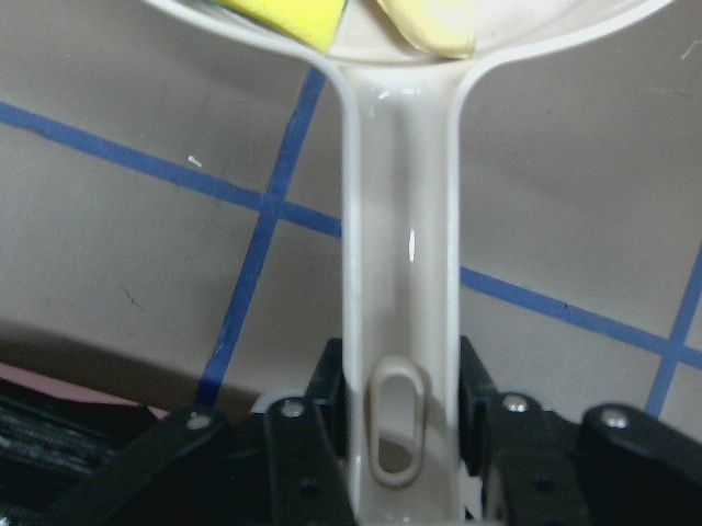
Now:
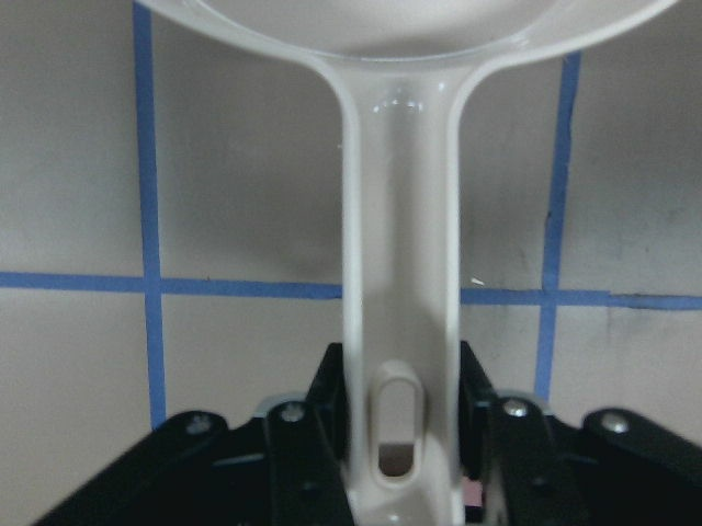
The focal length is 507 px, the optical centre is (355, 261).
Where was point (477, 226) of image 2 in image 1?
[216, 105]
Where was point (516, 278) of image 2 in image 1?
[240, 174]
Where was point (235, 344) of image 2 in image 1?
out of view
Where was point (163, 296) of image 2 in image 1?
out of view
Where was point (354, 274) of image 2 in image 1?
moved
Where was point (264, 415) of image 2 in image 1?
on the gripper
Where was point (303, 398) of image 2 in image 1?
on the gripper
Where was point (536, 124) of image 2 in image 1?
hidden
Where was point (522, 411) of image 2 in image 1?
on the gripper
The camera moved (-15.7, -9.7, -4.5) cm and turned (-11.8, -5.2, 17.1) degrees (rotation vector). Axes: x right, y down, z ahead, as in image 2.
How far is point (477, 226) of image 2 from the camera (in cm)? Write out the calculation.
In image 1: (216, 105)
Lens distortion: small
Corrected for the turn = (216, 105) rotated by (11.8, 5.2, -17.1) degrees = (197, 34)
Disparity in x = 197 - 477 = -280 px
Pixels from centre = 197 - 355 = -158 px
Depth = (focal length * move right - pixels from centre * move ahead) / disparity = (507 * (-15.7) - (-158) * (-4.5)) / (-280) = (-7959.9 - 711) / (-280) = -8670.9 / (-280) = 31.0 cm
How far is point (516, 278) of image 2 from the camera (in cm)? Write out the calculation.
In image 1: (240, 174)
Lens distortion: small
Corrected for the turn = (240, 174) rotated by (11.8, 5.2, -17.1) degrees = (246, 98)
Disparity in x = 246 - 516 = -270 px
Pixels from centre = 246 - 355 = -109 px
Depth = (focal length * move right - pixels from centre * move ahead) / disparity = (507 * (-15.7) - (-109) * (-4.5)) / (-270) = (-7959.9 - 490.5) / (-270) = -8450.4 / (-270) = 31.3 cm
